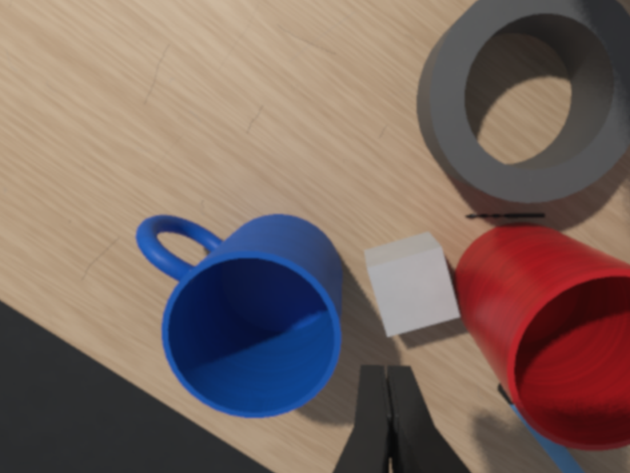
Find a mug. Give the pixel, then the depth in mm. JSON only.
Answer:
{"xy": [250, 313], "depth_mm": 322}

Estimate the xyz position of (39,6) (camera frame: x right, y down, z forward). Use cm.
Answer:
(-15.9, -13.3, 29.5)

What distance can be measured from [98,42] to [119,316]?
0.562ft

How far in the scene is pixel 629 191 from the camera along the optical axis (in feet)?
0.964

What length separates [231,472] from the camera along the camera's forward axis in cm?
123.8

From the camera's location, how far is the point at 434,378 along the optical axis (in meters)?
0.328

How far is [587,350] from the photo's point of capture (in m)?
0.274

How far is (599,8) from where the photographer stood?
231mm

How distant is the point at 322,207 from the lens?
1.011 ft

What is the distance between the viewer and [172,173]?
0.310 m

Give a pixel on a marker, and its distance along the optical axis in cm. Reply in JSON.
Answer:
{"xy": [565, 462], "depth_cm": 32.1}

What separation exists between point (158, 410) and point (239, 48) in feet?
3.682

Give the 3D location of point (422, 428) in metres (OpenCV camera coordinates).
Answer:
(0.022, 0.039, 0.098)

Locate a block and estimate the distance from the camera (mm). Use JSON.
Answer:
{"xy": [411, 283], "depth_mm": 270}

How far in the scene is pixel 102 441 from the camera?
1.241 m
